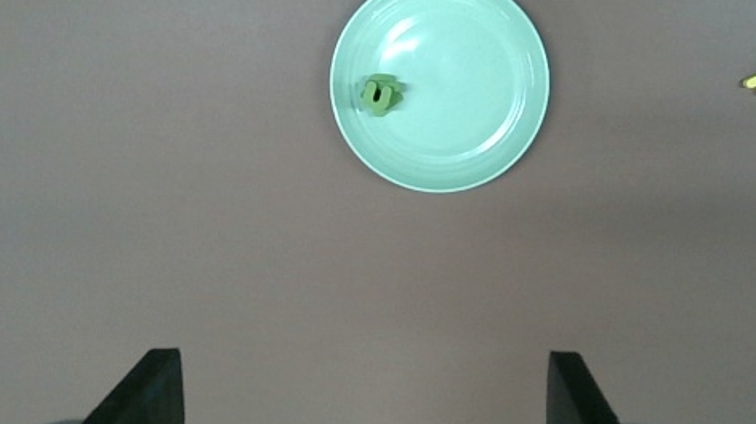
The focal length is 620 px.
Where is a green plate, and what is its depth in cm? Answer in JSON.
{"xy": [479, 66], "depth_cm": 58.0}
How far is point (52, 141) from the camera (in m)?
0.640
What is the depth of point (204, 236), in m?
0.639
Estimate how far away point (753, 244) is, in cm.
58.3
